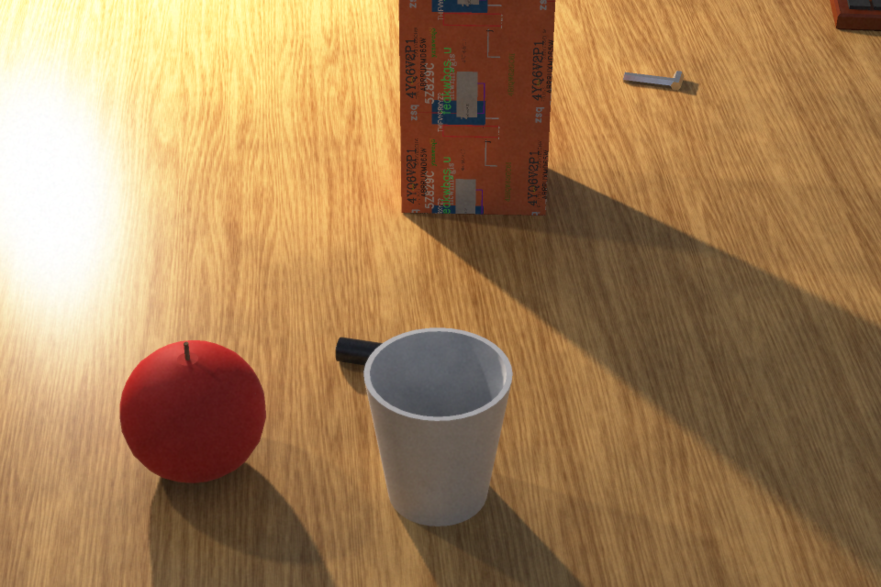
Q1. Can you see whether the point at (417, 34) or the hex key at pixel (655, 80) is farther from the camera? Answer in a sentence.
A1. Of the point at (417, 34) and the hex key at pixel (655, 80), the one with the larger depth is the hex key at pixel (655, 80).

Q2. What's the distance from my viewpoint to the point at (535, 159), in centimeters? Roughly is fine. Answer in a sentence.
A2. The point at (535, 159) lies at roughly 110 cm from the camera.

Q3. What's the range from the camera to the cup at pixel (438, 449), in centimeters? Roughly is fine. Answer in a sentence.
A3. The distance between the lens and the cup at pixel (438, 449) is 85 cm.

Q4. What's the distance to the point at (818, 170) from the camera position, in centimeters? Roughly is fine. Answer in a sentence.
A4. The camera is separated from the point at (818, 170) by 117 cm.

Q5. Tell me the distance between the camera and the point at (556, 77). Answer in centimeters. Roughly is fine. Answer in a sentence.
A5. The point at (556, 77) appears at a camera distance of 127 cm.

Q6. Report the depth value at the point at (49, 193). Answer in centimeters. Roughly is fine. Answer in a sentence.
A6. Relative to the camera, the point at (49, 193) sits at a depth of 114 cm.

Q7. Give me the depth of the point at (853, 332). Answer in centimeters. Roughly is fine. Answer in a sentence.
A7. The image puts the point at (853, 332) at a depth of 102 cm.

